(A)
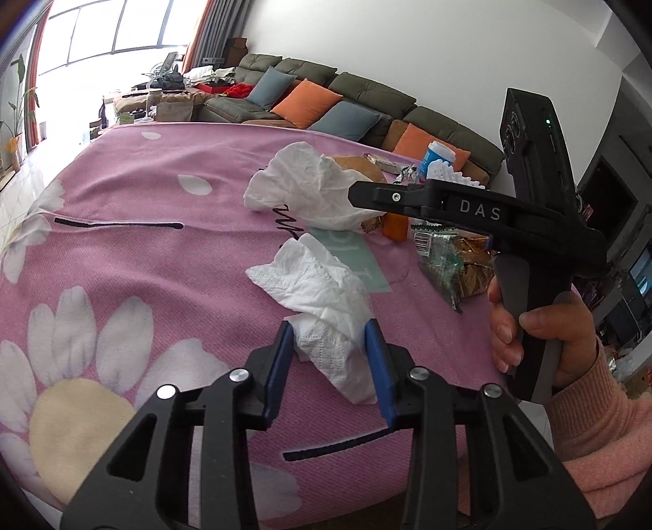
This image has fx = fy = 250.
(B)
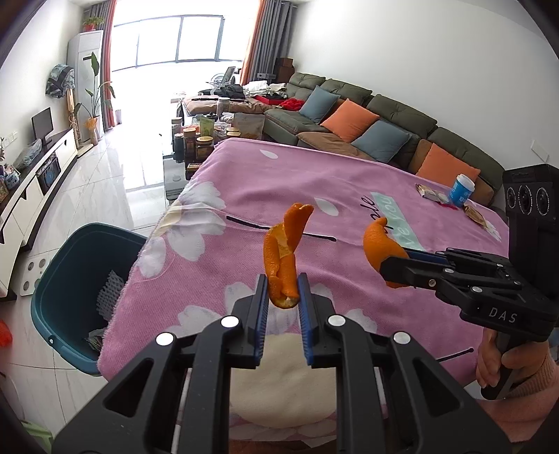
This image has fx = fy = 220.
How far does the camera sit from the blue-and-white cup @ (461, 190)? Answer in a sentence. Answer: It's 38.9 cm away.
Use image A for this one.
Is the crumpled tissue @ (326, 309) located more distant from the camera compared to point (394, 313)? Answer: no
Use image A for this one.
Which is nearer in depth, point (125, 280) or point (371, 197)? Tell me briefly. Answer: point (125, 280)
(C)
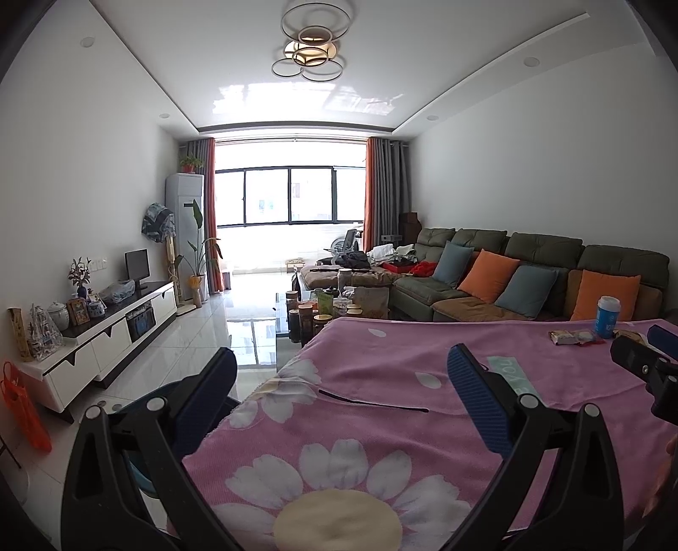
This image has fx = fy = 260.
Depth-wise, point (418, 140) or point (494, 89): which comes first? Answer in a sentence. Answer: It looks like point (494, 89) is nearer.
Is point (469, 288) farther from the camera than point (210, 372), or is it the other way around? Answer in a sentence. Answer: Point (469, 288), it's more distant.
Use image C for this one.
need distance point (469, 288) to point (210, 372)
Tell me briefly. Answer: Just about 206.8 cm.
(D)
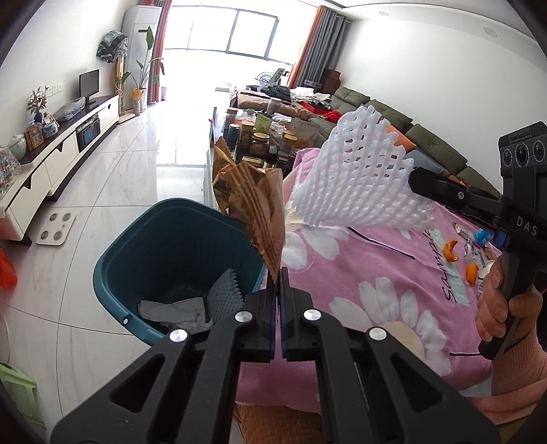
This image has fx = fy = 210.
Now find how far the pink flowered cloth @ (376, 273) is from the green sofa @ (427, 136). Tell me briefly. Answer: Roughly 202.3 cm in a straight line.
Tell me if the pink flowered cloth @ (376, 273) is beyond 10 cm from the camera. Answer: yes
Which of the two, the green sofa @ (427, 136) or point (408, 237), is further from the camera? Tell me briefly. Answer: Farther: the green sofa @ (427, 136)
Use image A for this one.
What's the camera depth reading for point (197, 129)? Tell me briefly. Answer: Maybe 27.8 cm.
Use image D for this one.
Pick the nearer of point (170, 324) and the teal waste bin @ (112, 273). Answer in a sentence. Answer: That would be the teal waste bin @ (112, 273).
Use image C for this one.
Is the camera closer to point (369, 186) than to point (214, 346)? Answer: no
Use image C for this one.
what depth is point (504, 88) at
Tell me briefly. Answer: 164.2 cm or so.
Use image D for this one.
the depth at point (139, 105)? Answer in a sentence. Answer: Point (139, 105) sits about 214.7 cm away.
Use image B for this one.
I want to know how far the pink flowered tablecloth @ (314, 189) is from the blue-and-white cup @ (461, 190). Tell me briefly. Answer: Approximately 40.8 cm.
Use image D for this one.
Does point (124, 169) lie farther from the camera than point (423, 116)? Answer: no
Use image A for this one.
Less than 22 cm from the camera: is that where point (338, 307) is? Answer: yes
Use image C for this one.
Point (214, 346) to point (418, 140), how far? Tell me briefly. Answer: Straight line: 372.6 cm.
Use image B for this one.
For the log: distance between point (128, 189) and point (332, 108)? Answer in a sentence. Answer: The distance is about 202.3 cm.
